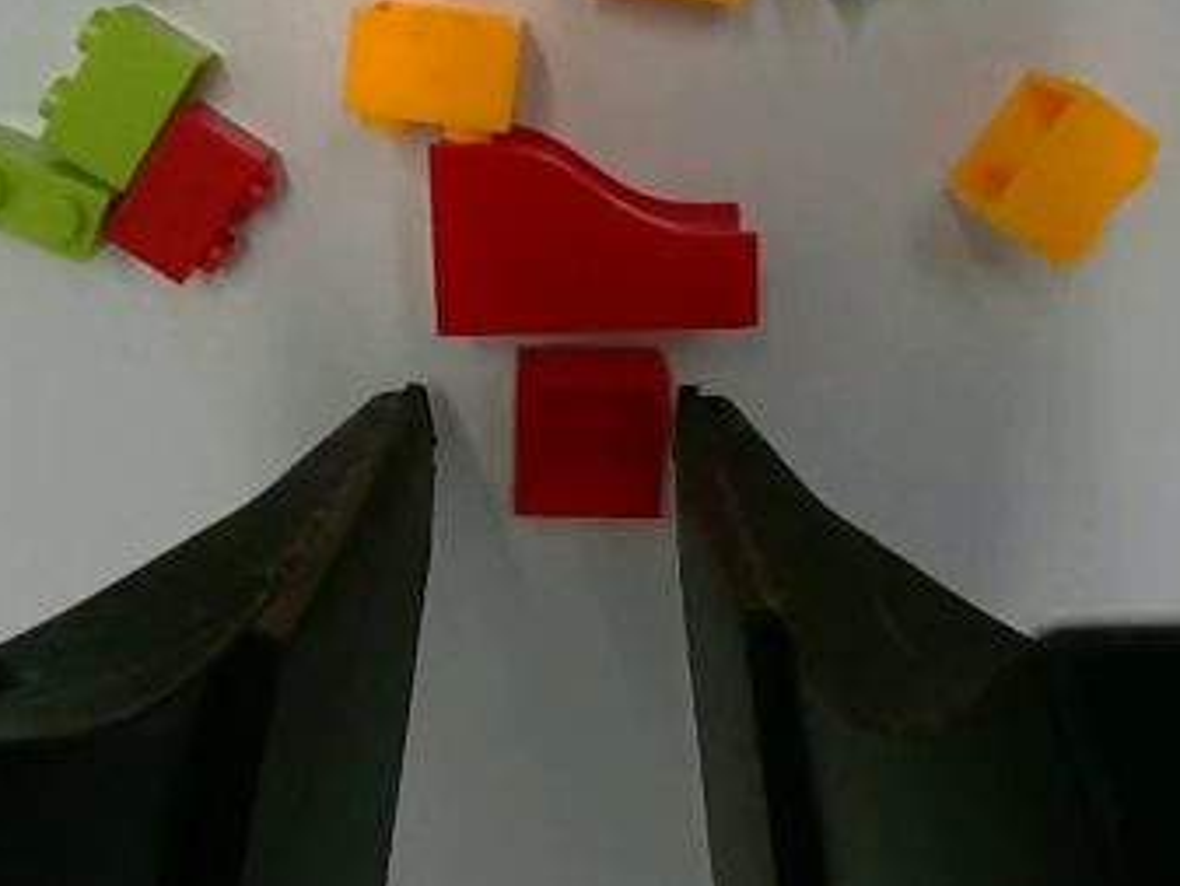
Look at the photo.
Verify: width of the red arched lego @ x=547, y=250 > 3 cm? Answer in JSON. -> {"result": false}
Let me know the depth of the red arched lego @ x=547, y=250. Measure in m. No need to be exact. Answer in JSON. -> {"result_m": 0.13}
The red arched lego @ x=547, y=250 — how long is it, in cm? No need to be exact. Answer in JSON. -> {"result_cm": 3}
